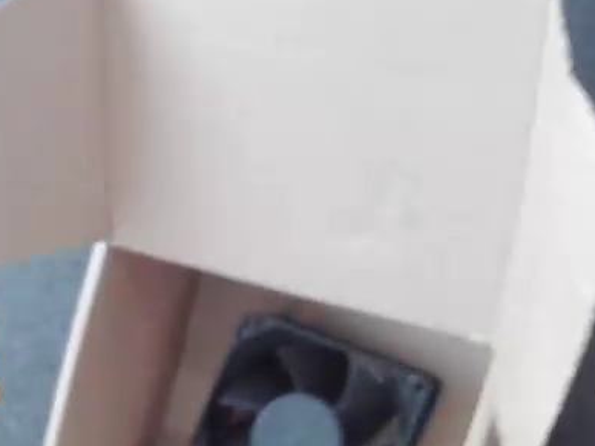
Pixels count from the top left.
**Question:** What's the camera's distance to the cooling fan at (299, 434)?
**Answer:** About 34.0 cm

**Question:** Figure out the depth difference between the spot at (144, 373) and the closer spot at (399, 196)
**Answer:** About 11.1 cm

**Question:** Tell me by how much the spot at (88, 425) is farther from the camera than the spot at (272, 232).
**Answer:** About 5.3 cm

